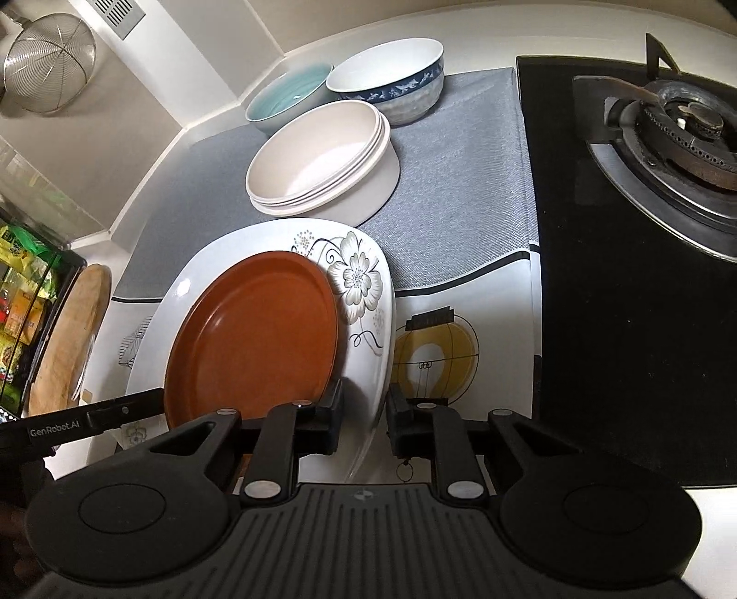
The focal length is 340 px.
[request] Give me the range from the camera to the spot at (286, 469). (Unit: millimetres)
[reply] The depth is 64 millimetres.
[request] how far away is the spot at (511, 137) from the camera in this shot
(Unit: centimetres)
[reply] 20.4 centimetres or so.
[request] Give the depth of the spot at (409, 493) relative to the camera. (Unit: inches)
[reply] 2.3 inches or so.
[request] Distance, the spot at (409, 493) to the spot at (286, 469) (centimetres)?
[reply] approx 2.5 centimetres
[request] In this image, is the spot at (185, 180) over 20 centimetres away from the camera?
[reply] Yes.
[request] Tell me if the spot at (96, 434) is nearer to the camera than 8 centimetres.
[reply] No.
